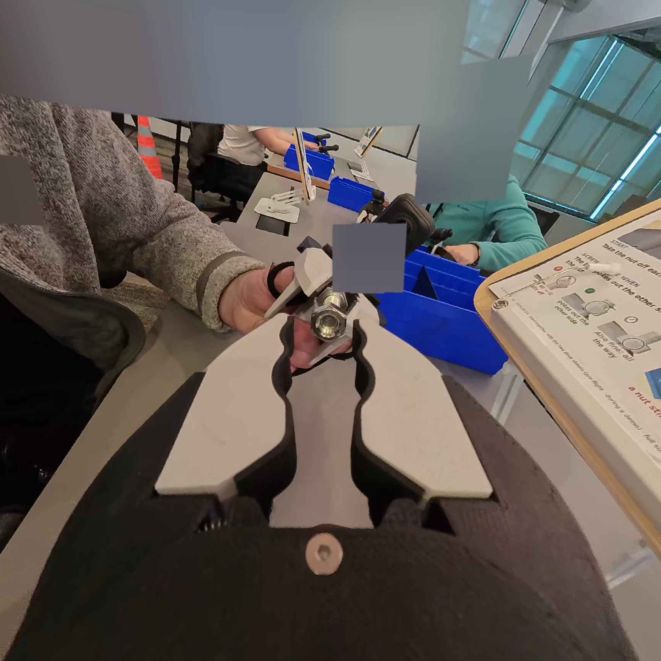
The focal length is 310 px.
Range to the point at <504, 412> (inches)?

It's roughly 12.7in from the lens.

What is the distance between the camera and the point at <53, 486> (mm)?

Its depth is about 216mm.

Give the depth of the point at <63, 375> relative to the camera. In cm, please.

About 27.9cm from the camera.

